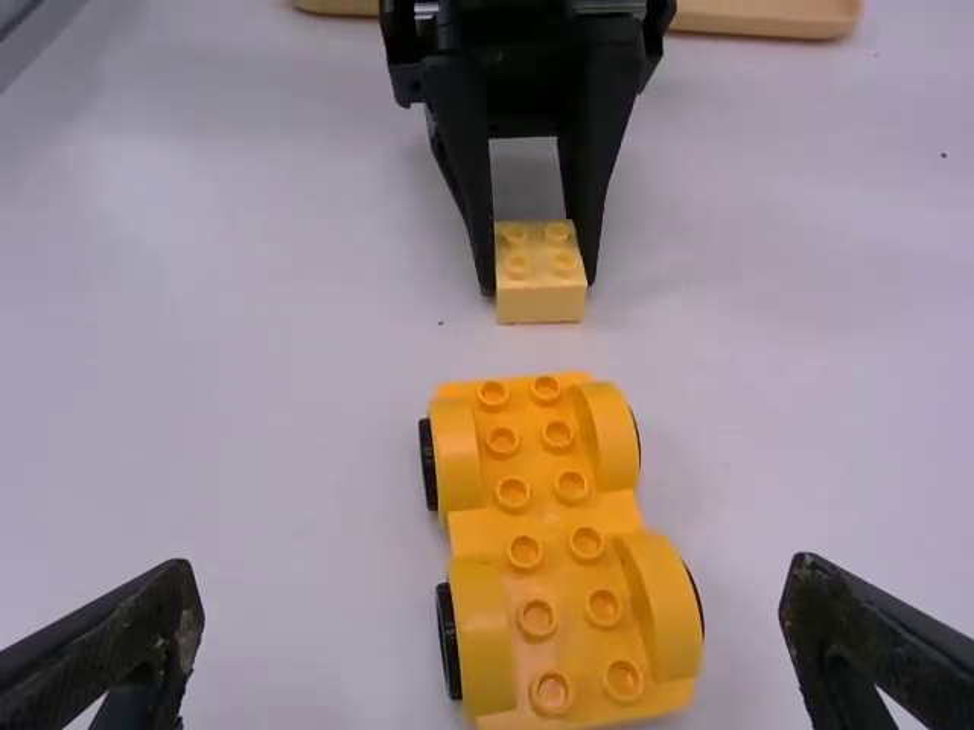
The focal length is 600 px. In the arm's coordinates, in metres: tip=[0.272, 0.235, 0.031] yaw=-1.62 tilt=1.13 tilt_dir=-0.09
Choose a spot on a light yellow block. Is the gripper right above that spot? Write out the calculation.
Light yellow block: pixel (542, 285)
Where the gripper would land: (480, 655)
Error right in the picture ≈ 0.022 m
Error up in the picture ≈ 0.124 m
Picture right, in the arm's axes = (cos(yaw), sin(yaw)) = (cos(-1.62), sin(-1.62)) = (-0.049, -0.999)
Picture up, in the arm's axes = (-sin(yaw), cos(yaw)) = (0.999, -0.049)
Move = error right · picture right + error up · picture up = 0.022 · (-0.049, -0.999) + 0.124 · (0.999, -0.049) = (0.123, -0.028) m
Goal = tip + move = (0.272, 0.235) + (0.123, -0.028) = (0.395, 0.207) m
Distance to move = √(0.123² + (-0.028)²) = 0.126 m
Lined up (within 0.02 m)? 0.126 ≥ 0.02, so no
